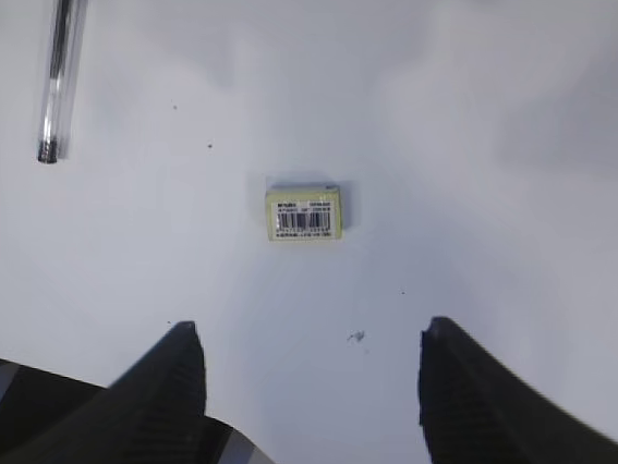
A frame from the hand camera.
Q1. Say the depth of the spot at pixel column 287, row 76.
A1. About 22.0 cm.

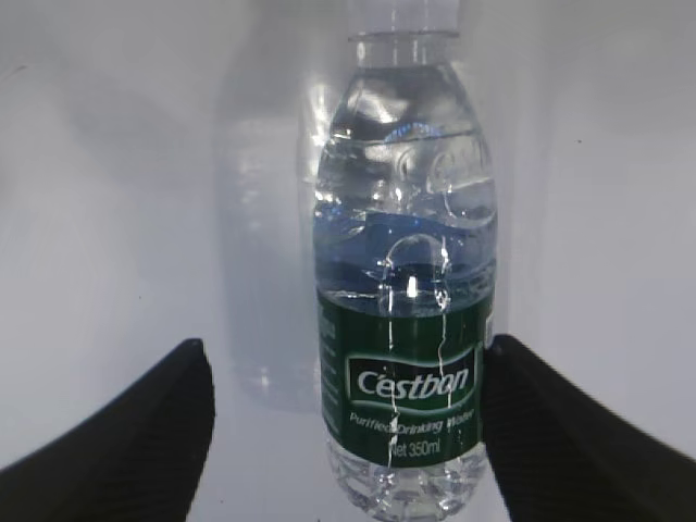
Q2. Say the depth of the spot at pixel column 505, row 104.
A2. About 19.7 cm.

